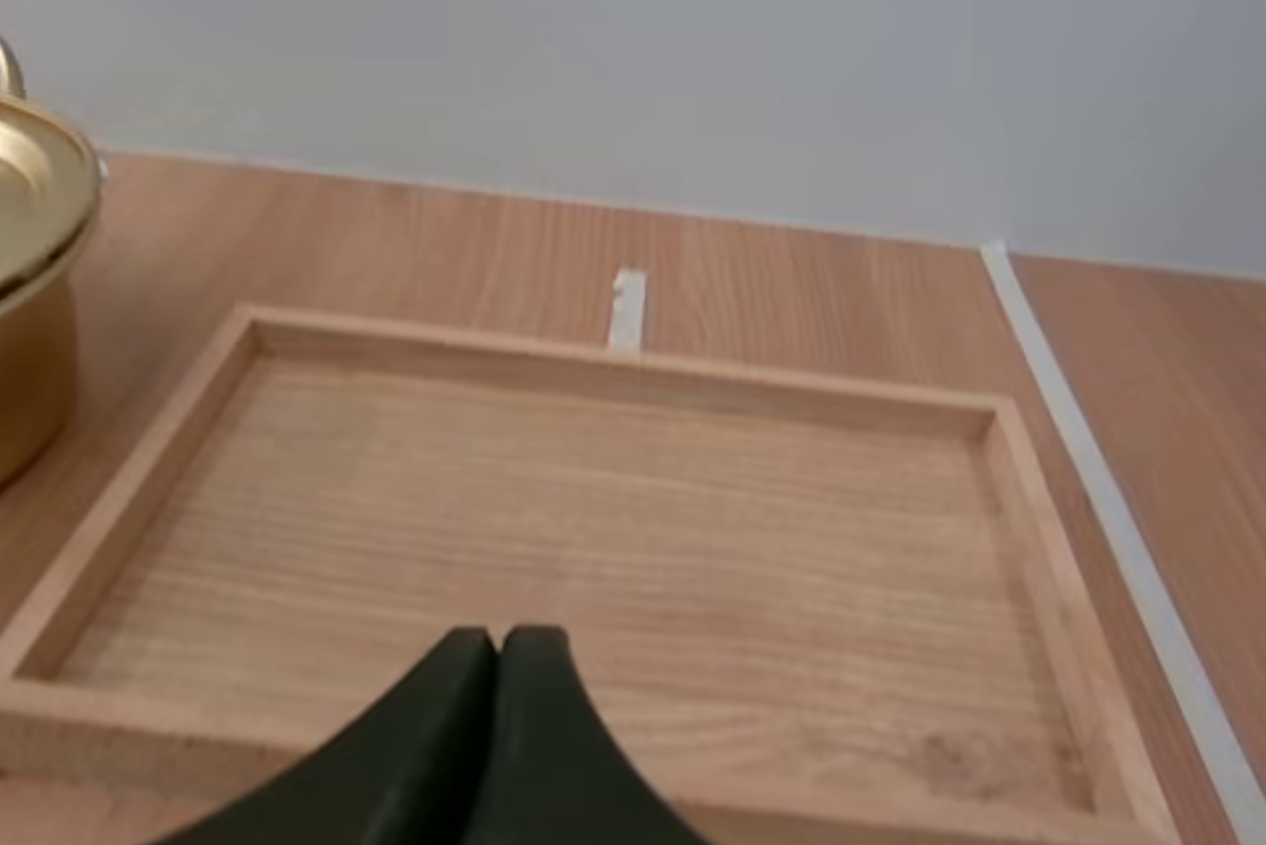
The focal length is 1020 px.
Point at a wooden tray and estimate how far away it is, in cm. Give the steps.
Position in the image: (814, 588)
Edges: (75, 535), (1112, 664)
Size in the image = √((1112 - 75)² + (664 - 535)²) = 1045 px
Real size ≈ 26.0 cm
Depth = focal length · real size / size in the image = 1020 · 26.0 / 1045 = 25.4 cm
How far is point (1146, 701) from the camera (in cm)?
27.1
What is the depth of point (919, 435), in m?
0.337
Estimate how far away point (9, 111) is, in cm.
32.6
